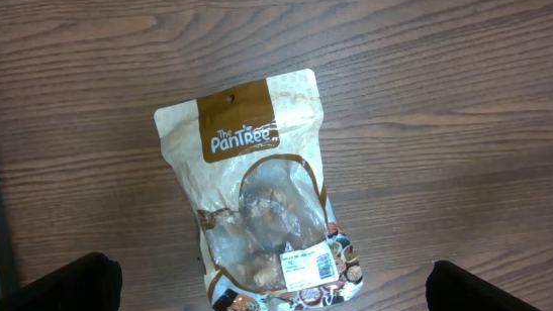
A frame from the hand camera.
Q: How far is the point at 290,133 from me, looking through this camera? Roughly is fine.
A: 0.30 m
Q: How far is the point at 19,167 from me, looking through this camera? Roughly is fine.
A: 0.30 m
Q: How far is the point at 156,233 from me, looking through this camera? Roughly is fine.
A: 0.32 m
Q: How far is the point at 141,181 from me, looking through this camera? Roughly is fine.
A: 0.32 m
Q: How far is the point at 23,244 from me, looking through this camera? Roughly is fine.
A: 0.31 m
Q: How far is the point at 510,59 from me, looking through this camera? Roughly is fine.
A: 0.35 m
